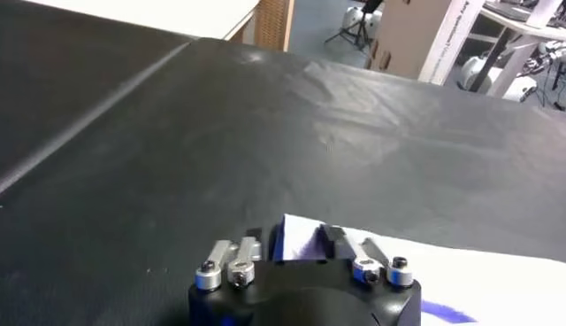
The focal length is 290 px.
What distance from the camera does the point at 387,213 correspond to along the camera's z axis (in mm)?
277

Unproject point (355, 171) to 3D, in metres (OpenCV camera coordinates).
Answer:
(0.079, 0.008, 0.319)

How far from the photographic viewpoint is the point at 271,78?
0.463 meters

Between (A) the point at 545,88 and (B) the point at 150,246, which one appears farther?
(A) the point at 545,88

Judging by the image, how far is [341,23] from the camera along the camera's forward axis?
386.8 cm

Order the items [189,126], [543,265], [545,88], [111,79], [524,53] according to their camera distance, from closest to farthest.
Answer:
[543,265] → [189,126] → [111,79] → [524,53] → [545,88]

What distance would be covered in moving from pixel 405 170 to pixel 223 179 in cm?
20.6

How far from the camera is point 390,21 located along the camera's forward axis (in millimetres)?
1482

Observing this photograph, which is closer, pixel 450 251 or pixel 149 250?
pixel 149 250

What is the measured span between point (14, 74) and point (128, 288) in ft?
1.167

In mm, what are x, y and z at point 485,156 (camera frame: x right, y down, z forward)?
(268, -10, 382)

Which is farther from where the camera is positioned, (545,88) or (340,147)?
(545,88)

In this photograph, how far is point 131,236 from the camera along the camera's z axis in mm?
219

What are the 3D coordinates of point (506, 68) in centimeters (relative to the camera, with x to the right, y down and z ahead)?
(104.0, -44.1, 134.0)

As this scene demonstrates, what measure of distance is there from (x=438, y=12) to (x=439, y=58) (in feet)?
0.522

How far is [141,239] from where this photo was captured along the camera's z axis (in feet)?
0.718

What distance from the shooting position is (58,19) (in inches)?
20.49

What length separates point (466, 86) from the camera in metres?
2.618

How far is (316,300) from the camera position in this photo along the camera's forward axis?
135 millimetres

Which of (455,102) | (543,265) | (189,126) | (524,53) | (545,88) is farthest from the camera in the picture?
(545,88)

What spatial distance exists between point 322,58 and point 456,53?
1.866 meters

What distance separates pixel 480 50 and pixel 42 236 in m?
4.296

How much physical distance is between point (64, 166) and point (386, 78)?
49.4 centimetres
